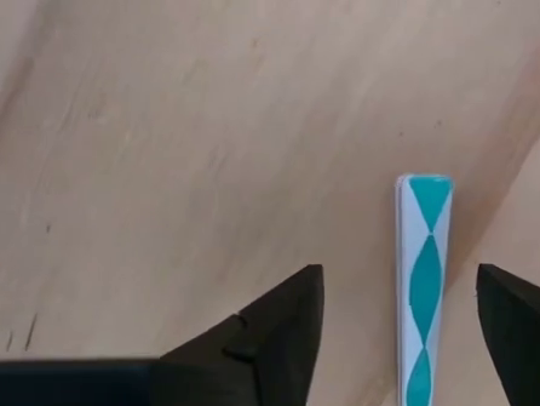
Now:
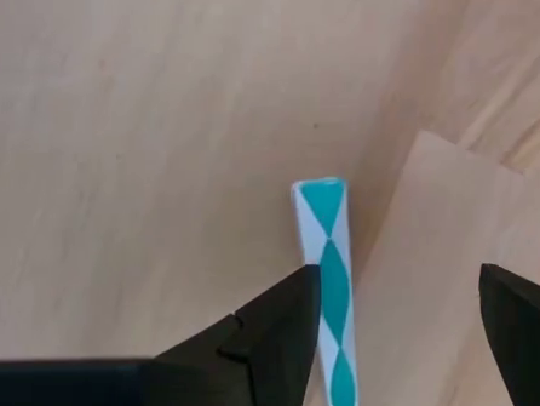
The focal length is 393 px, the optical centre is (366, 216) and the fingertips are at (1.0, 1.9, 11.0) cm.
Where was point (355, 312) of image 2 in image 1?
[443, 313]
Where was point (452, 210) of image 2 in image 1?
out of view
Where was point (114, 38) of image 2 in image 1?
[270, 20]
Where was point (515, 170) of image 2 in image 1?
out of view
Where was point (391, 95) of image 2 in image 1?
[516, 100]
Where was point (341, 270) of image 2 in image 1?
[437, 269]
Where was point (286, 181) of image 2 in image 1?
[395, 174]
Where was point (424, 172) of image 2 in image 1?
[536, 182]
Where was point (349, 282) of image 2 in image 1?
[441, 283]
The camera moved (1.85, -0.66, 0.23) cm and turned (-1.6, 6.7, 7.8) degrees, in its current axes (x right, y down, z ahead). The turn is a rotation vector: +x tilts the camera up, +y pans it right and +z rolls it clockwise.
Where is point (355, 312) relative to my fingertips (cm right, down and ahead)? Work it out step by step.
In image 1: (443, 313)
Lens distortion: small
With the camera's turn undone = (443, 313) rotated by (1.6, -6.7, -7.8) degrees = (407, 292)
Shift in x = 407 - 355 = 52 px
Pixels from centre = 407 - 366 = 41 px
Depth = (focal length * move right - pixels from centre * move ahead) / shift = (393 * 1.85 - 41 * 0.23) / 52 = (727.05 - 9.43) / 52 = 717.62 / 52 = 13.8 cm
Right of the camera = (x - centre x) * depth / focal length = (355 - 366) * 13.8 / 393 = -0.4 cm
Down from the camera = (y - centre y) * depth / focal length = (312 - 216) * 13.8 / 393 = 3.4 cm
Offset = (right, down, depth) - fingertips = (-0.4, 3.4, 13.8) - (1.0, 1.9, 11.0) = (-1.4, 1.5, 2.8) cm
Would closing now pinch that exact spot? no
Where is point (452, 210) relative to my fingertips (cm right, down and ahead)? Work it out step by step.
In image 1: out of view, so can't triangulate
Estimated depth: about 13.2 cm
Right of the camera = (x - centre x) * depth / focal length = (452 - 366) * 13.2 / 393 = 2.9 cm
Down from the camera = (y - centre y) * depth / focal length = (210 - 216) * 13.2 / 393 = -0.2 cm
Offset = (right, down, depth) - fingertips = (2.9, -0.2, 13.2) - (1.0, 1.9, 11.0) = (1.9, -2.1, 2.2) cm
Would closing now pinch that exact spot? no
